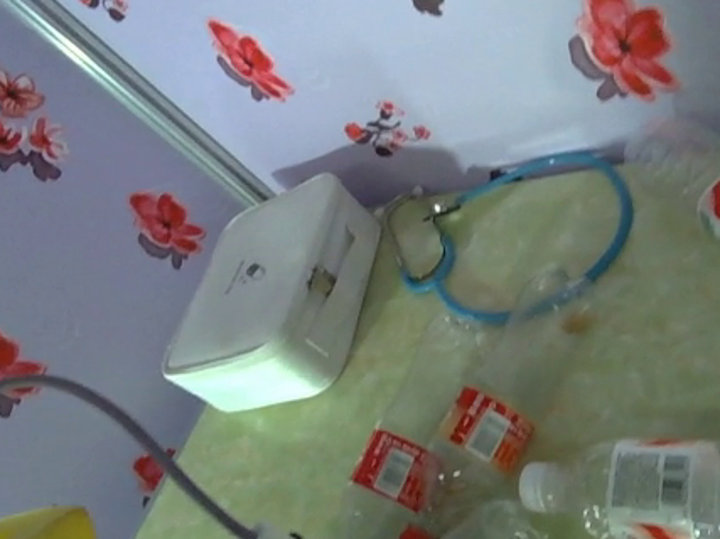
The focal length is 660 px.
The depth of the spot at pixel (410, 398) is 613 mm.
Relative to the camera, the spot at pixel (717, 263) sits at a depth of 477 mm.
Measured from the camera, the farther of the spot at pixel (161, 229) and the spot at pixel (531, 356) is the spot at pixel (161, 229).
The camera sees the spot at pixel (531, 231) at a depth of 635 mm.
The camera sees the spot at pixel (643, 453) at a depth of 370 mm.
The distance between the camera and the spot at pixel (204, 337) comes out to 754 mm.
